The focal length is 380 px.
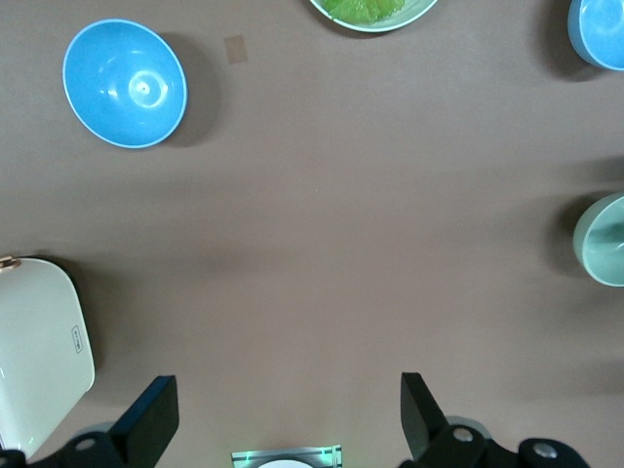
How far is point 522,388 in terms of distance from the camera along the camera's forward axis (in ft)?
2.087

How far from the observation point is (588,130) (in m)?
0.506

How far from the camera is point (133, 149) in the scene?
19.42 inches

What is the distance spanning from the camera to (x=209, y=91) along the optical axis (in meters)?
0.475

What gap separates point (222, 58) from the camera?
46.4 cm

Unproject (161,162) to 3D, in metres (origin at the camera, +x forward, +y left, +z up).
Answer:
(0.500, 0.204, 0.101)

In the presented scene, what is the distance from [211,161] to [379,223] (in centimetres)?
24.7

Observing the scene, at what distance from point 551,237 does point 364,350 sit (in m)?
0.328

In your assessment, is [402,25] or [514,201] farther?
[514,201]

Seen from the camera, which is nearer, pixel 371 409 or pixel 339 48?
pixel 339 48

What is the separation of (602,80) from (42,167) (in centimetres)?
74.2

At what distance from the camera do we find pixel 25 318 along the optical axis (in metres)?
0.447

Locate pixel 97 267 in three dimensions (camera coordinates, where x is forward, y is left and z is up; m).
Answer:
(0.542, 0.314, -0.043)

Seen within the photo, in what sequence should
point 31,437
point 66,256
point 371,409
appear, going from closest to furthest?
point 31,437 → point 66,256 → point 371,409

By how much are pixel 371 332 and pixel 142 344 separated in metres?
0.357

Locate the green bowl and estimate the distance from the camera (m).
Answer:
[602,239], 0.531 m

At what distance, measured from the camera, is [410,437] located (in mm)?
132

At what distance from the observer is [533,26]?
465 mm
